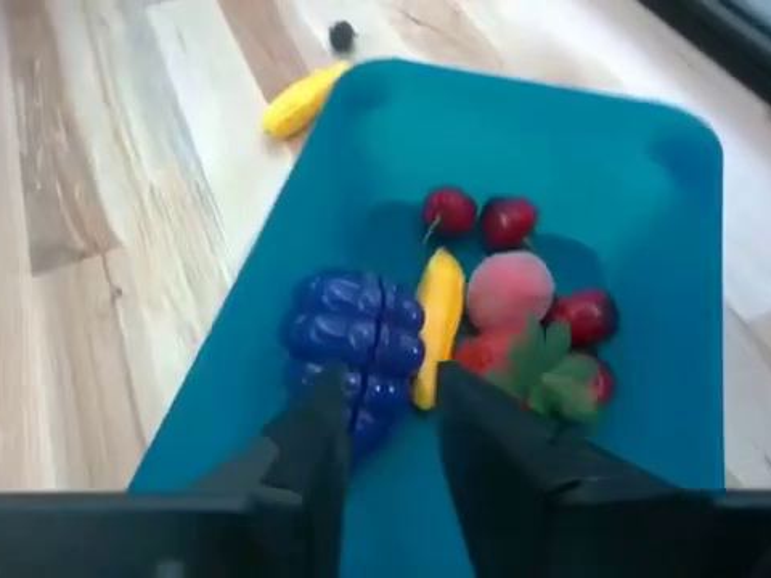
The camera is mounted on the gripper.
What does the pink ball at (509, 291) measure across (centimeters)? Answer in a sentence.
The pink ball at (509, 291) has a width of 2.9 cm.

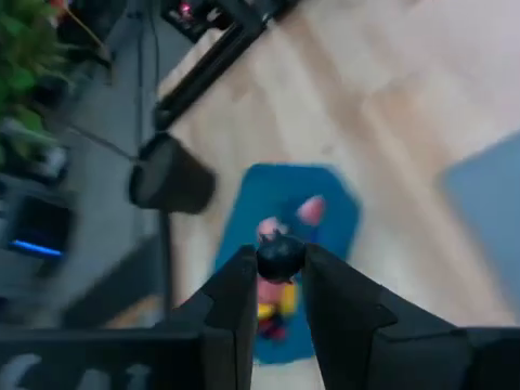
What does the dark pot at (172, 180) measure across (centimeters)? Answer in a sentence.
The dark pot at (172, 180) has a width of 11.9 cm.

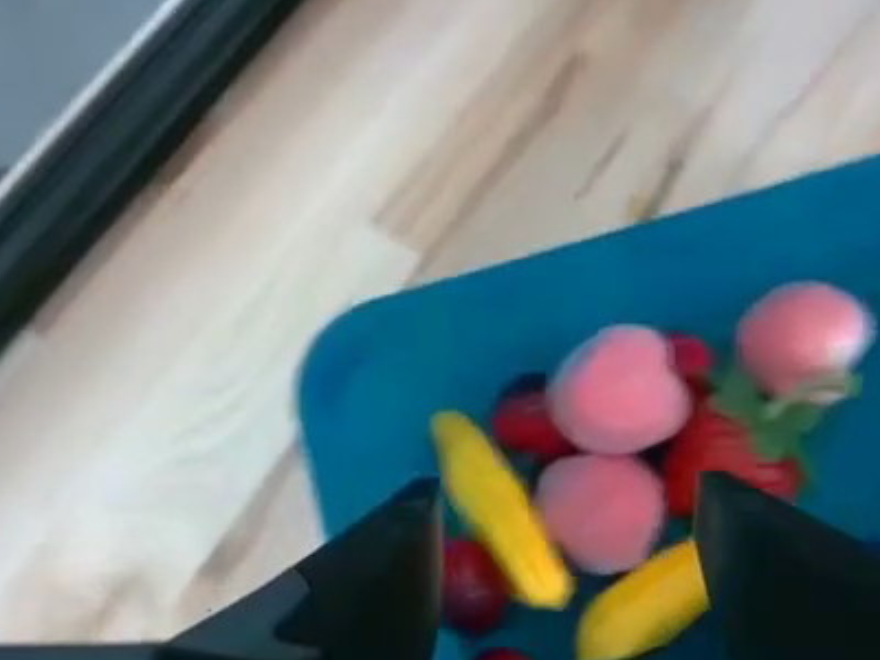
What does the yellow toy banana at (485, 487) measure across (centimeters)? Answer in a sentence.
The yellow toy banana at (485, 487) has a width of 1.5 cm.

